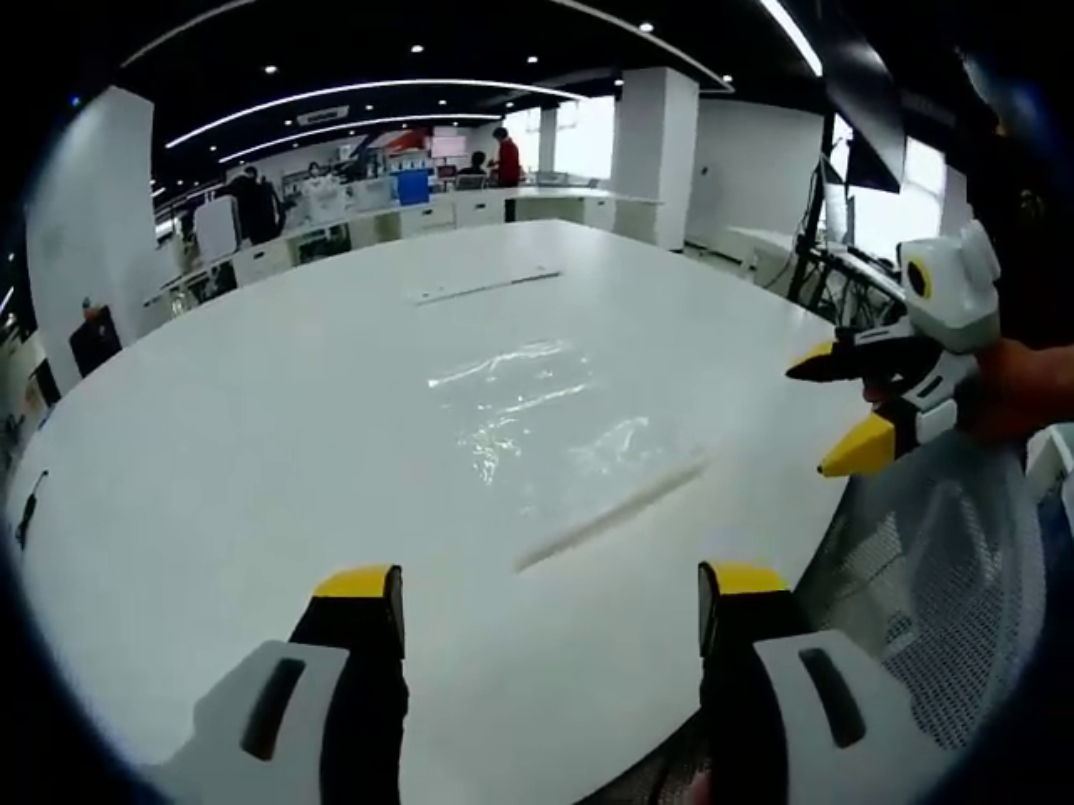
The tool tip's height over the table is 89 millimetres.
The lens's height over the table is 205 millimetres.
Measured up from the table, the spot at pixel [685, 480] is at 0 millimetres.
